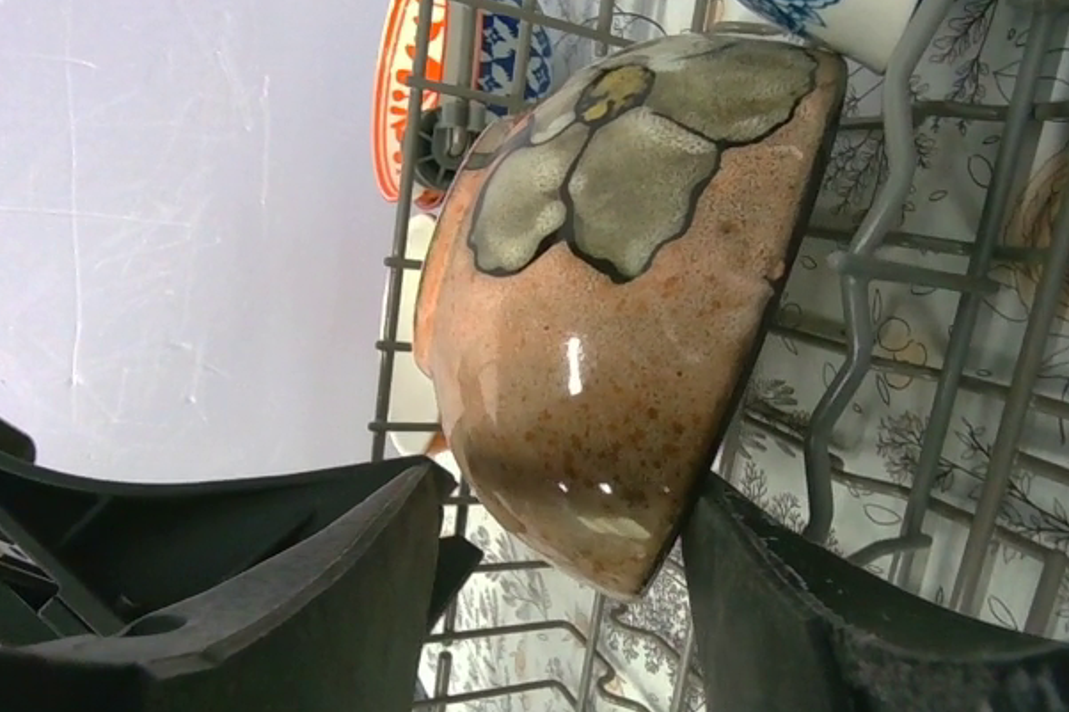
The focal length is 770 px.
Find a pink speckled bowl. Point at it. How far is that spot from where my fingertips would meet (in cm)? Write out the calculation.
Where the fingertips would meet: at (557, 485), depth ≈ 14.9 cm
Pink speckled bowl: at (629, 199), depth ≈ 12.4 cm
Ahead = object depth − fingertip depth = 12.4 − 14.9 = -2.5 cm
Right of the fingertips ≈ 1.2 cm
Down from the fingertips ≈ -4.9 cm
Distance = √(ahead² + right² + down²) = √((-2.5)² + 1.2² + (-4.9)²) = 5.6 cm
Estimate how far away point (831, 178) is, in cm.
21.0
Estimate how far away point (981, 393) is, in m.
0.168
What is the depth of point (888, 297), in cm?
19.2
